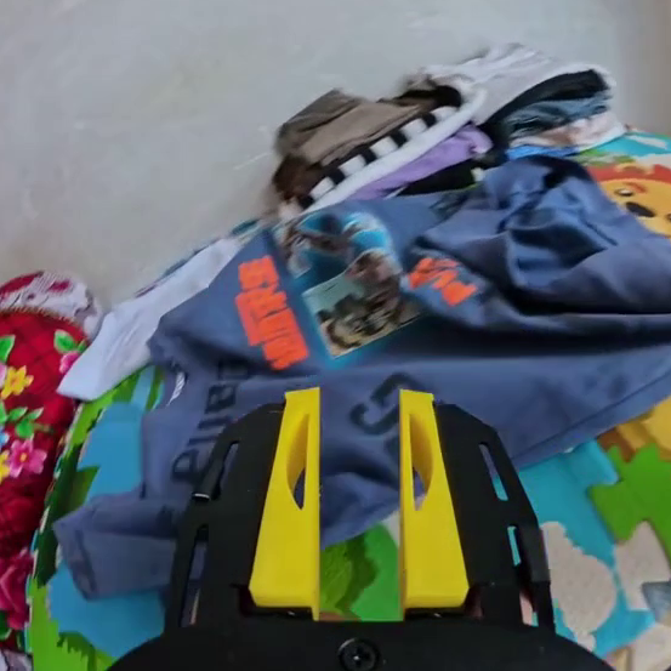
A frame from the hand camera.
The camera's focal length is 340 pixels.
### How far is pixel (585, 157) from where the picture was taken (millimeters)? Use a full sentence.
In camera coordinates, pixel (585, 157) has a depth of 530 millimeters.

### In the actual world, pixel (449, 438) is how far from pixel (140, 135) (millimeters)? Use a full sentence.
The estimated distance from pixel (140, 135) to pixel (449, 438) is 916 millimeters.

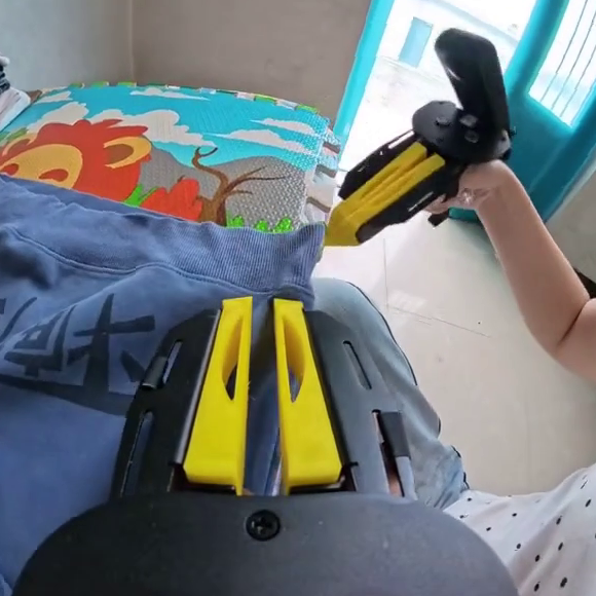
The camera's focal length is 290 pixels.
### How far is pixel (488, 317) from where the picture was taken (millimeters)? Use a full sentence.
In camera coordinates, pixel (488, 317) has a depth of 1397 millimeters.

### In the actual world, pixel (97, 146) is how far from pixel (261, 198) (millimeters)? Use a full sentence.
The estimated distance from pixel (261, 198) to pixel (97, 146) is 263 millimeters.

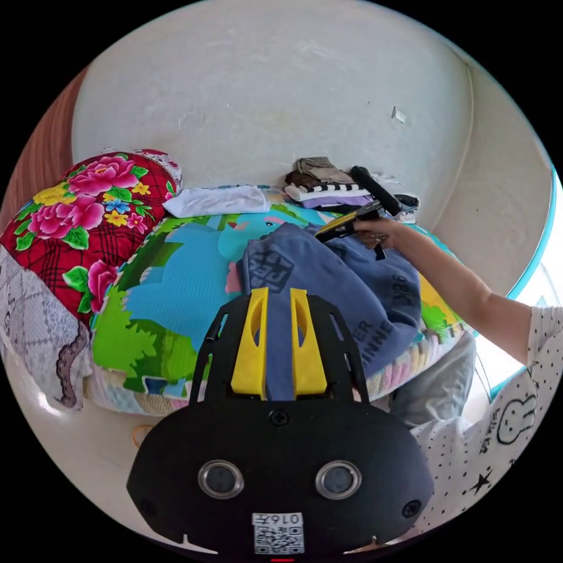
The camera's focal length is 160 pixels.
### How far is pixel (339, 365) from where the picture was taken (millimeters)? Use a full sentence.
In camera coordinates, pixel (339, 365) has a depth of 69 millimeters.

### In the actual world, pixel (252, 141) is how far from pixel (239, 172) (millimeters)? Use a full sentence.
The estimated distance from pixel (239, 172) to pixel (252, 141) is 190 millimeters.

